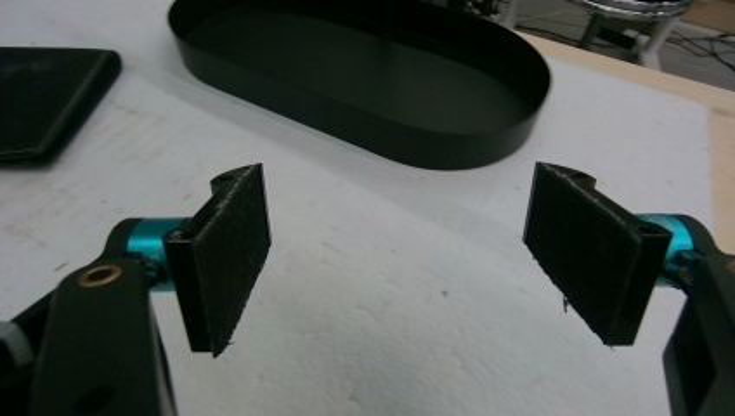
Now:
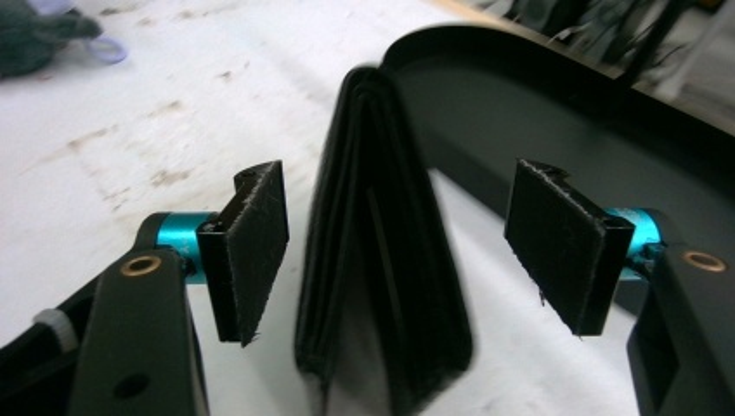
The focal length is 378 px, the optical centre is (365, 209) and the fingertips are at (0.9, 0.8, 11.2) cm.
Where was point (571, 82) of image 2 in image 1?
[354, 6]
